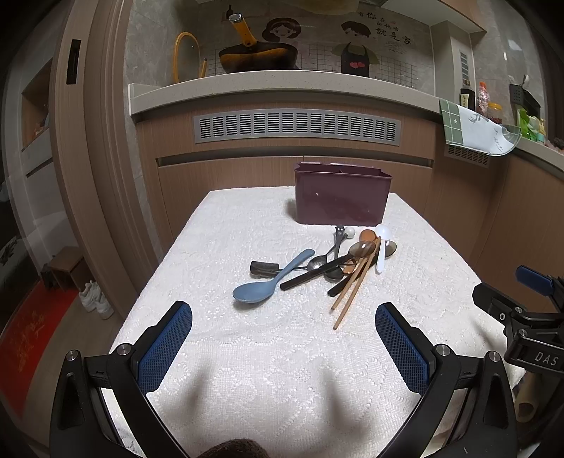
The distance between the lens and the spot at pixel (399, 259) is 31.7 centimetres.
The z-distance from the camera to the spot at pixel (236, 243) is 35.9 centimetres.
The camera sees the spot at pixel (189, 274) at a depth of 28.8 centimetres.
The spot at pixel (374, 296) and the spot at pixel (420, 383) differ in depth, and the closer of them is the spot at pixel (420, 383).
The camera is separated from the spot at pixel (201, 308) by 23.7 centimetres.
The spot at pixel (428, 319) lies at roughly 21.0 centimetres from the camera.
distance from the spot at pixel (201, 308) to the spot at pixel (374, 296) is roughly 21.4 centimetres
